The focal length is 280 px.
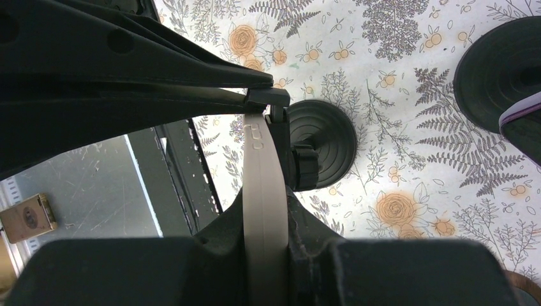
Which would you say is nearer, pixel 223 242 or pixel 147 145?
pixel 223 242

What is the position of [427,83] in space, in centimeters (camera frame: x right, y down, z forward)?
(16.9, -7.9, 30.0)

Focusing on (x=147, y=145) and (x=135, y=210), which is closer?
(x=147, y=145)

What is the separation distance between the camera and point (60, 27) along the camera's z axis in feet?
0.26

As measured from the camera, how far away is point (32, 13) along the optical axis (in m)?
0.07

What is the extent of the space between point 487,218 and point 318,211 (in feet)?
0.61

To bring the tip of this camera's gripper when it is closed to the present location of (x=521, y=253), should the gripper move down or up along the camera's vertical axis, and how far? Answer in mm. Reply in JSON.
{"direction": "down", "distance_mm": 87}

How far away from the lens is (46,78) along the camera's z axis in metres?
0.08

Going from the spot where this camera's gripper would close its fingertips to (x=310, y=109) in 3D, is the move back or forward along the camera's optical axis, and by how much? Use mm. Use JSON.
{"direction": "forward", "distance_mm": 178}

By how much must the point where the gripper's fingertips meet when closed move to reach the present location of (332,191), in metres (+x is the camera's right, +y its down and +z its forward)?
(0.077, 0.027, 0.205)

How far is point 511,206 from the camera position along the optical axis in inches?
11.45

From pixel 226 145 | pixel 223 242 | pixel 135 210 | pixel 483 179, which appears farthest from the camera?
pixel 135 210

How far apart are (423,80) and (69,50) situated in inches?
12.55

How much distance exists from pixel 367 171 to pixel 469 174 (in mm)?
107

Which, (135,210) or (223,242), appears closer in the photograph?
(223,242)

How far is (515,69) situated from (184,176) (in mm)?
419

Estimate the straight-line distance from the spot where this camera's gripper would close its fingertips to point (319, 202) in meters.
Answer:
0.23

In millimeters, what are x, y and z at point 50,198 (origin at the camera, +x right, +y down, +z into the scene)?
(-445, 85, 546)

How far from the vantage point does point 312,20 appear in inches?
12.98

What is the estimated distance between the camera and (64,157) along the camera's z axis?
1.682 feet

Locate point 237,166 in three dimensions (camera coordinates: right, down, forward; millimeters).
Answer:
(-50, 14, 395)

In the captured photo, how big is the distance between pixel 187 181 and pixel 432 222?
0.34 metres

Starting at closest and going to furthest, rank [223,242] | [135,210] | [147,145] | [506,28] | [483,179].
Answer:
[223,242]
[506,28]
[483,179]
[147,145]
[135,210]

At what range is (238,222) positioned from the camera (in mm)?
91

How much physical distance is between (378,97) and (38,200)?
644 millimetres

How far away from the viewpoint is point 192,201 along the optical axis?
430mm

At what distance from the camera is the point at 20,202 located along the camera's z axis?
0.56 metres
